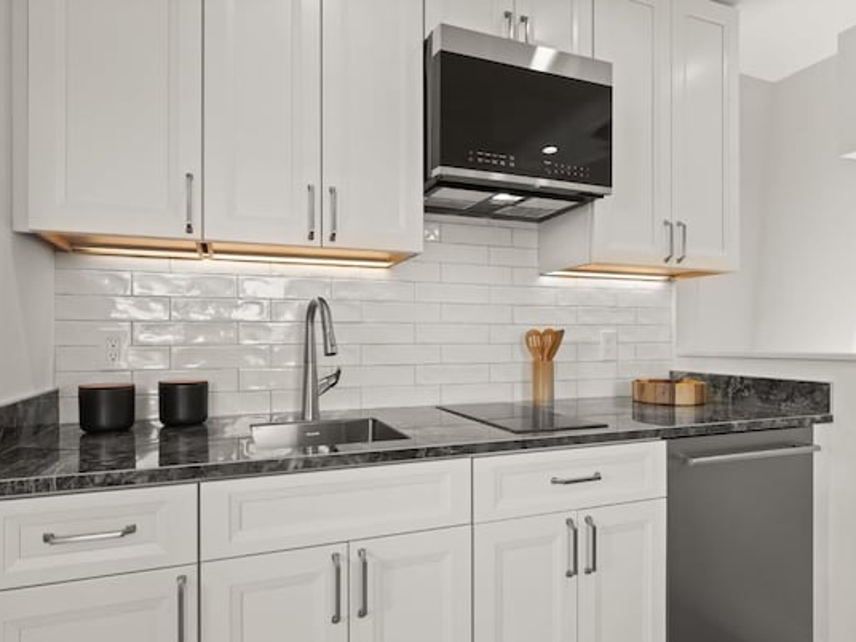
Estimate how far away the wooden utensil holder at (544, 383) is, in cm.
218.6
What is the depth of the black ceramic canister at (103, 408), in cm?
154.6
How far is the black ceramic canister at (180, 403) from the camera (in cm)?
163.8
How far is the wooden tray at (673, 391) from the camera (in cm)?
217.8
